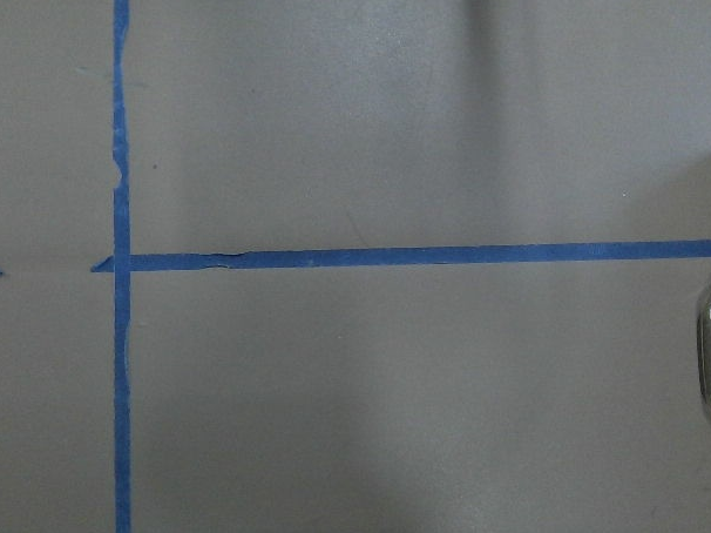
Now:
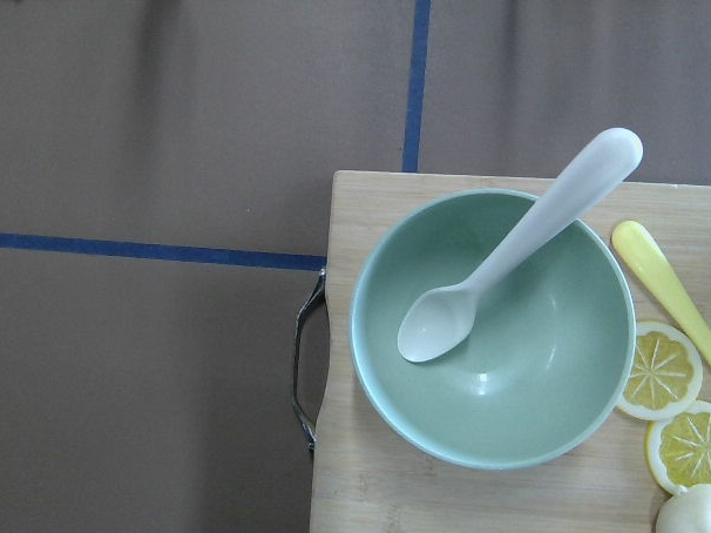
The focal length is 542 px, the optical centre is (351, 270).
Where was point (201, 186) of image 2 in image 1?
[564, 172]
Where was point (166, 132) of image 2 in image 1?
[513, 114]
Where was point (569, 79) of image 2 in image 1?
out of view
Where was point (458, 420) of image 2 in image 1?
out of view
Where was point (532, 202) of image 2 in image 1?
out of view
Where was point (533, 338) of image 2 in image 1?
out of view
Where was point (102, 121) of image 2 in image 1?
[435, 108]
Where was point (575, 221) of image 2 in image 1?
out of view
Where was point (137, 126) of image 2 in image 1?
[478, 110]
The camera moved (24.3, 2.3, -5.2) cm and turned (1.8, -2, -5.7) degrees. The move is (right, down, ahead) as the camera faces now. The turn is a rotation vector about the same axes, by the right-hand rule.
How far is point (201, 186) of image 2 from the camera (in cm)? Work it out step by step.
Same point in image 1: (564, 172)
Lens distortion: small
Without the rotation = (564, 172) rotated by (-1.8, 2, 5.7) degrees = (593, 211)
Disparity in x = 593 - 201 = 392 px
Pixels from centre = 593 - 351 = 242 px
Depth = (focal length · move right - pixels from centre · move ahead) / disparity = (542 · 24.3 - 242 · (-5.2)) / 392 = (13170.6 - (-1258.4)) / 392 = 14429 / 392 = 36.8 cm
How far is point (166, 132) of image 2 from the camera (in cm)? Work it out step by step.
Same point in image 1: (513, 114)
Lens distortion: small
Without the rotation = (513, 114) rotated by (-1.8, 2, 5.7) degrees = (546, 148)
Disparity in x = 546 - 166 = 380 px
Pixels from centre = 546 - 351 = 195 px
Depth = (focal length · move right - pixels from centre · move ahead) / disparity = (542 · 24.3 - 195 · (-5.2)) / 380 = (13170.6 - (-1014)) / 380 = 14184.6 / 380 = 37.3 cm
